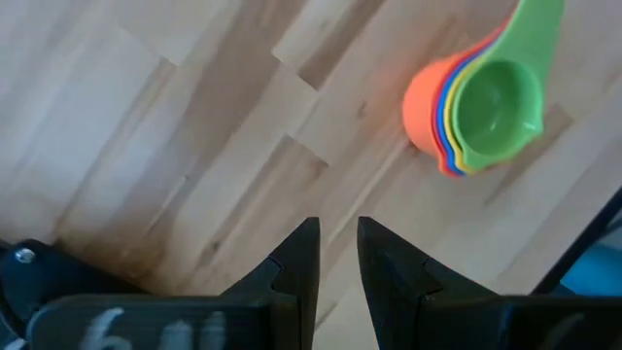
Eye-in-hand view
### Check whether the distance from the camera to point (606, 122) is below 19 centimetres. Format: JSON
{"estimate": false}

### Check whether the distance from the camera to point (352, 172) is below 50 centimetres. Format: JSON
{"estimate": true}

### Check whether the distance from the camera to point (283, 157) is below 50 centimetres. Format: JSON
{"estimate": true}

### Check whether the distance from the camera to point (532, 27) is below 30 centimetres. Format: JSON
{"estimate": true}

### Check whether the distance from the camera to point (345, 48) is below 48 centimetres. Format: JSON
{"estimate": true}

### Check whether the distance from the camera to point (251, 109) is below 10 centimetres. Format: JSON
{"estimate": false}

